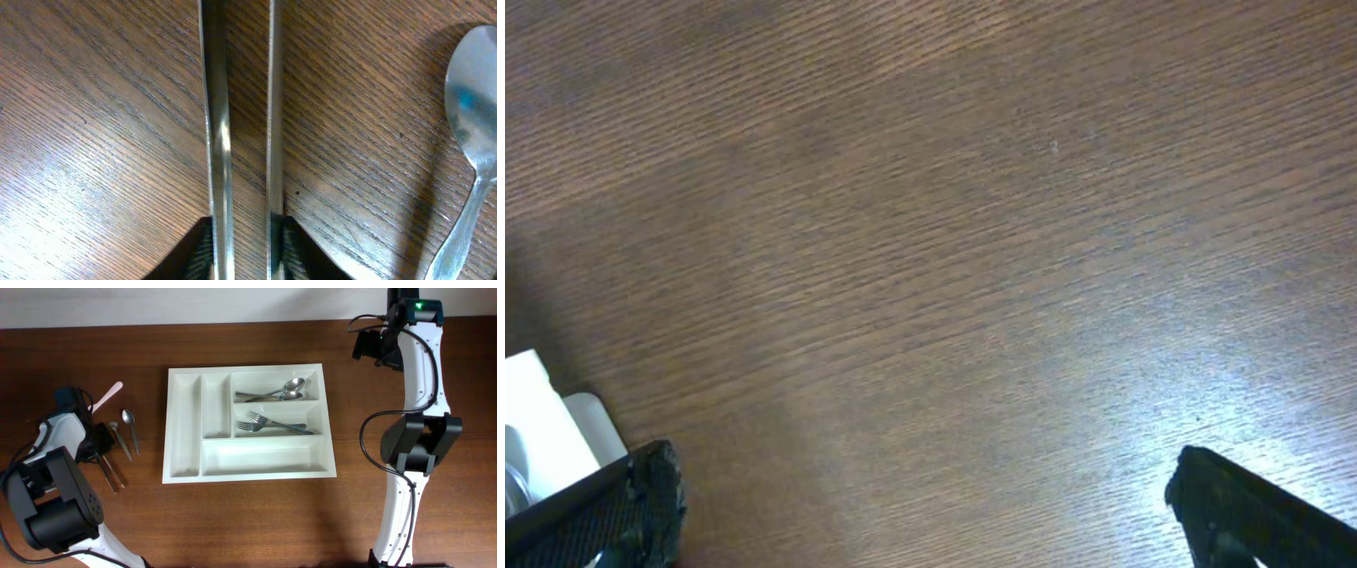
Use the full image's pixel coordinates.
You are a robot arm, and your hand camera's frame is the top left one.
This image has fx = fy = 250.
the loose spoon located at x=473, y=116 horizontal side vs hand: Right.
